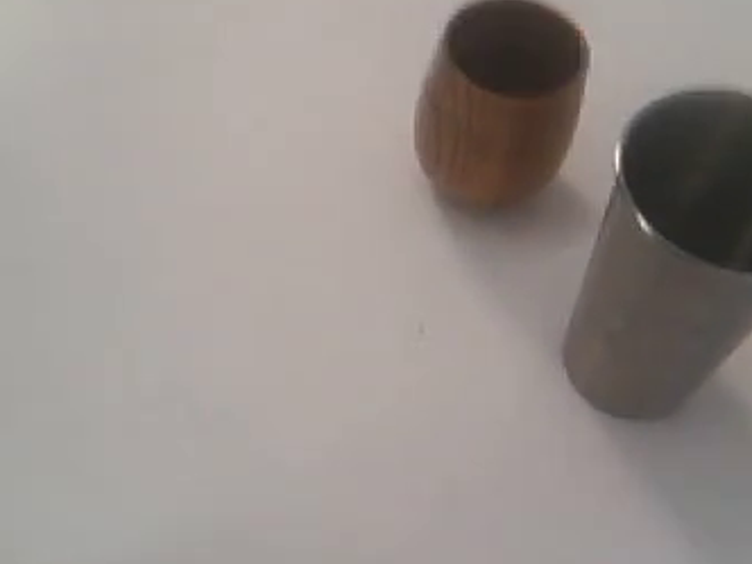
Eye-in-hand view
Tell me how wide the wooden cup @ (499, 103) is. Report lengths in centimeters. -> 7.1cm
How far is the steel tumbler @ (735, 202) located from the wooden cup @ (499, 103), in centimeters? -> 10.7cm
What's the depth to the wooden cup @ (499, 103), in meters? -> 0.483m
